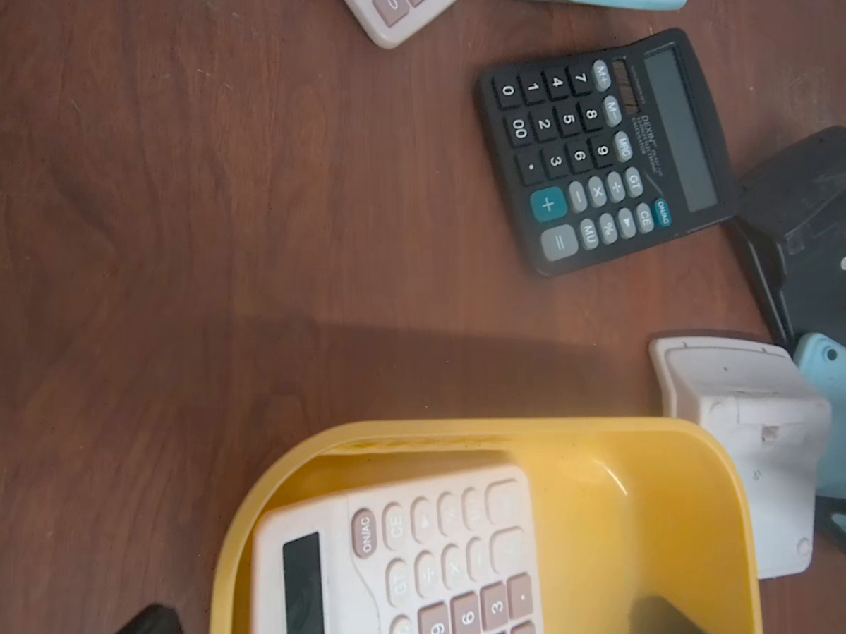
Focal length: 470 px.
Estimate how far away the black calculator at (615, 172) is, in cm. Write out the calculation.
True span ≈ 11.7 cm
Edge pixels: (582, 55), (638, 250)
Apparent span = √((638 − 582)² + (250 − 55)²) = 203 px
Distance = focal length × true span ÷ apparent span = 470 × 11.7 ÷ 203 = 27.1 cm
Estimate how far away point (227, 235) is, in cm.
21.5
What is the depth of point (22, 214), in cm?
18.6
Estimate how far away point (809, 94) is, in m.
0.433
